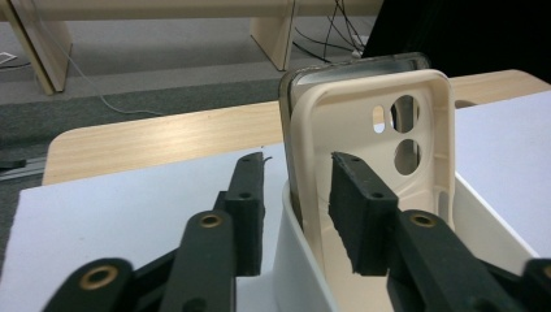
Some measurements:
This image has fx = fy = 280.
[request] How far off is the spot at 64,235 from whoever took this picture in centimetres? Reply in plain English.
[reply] The range from the camera to the spot at 64,235 is 19.3 centimeters.
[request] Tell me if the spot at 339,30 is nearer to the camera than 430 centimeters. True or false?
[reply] true
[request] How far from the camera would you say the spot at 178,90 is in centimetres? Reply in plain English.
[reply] The distance from the camera to the spot at 178,90 comes out to 150.7 centimeters.
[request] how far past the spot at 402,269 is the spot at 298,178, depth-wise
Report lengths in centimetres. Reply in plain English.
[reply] Depth-wise, the spot at 298,178 exceeds the spot at 402,269 by 2.4 centimeters.
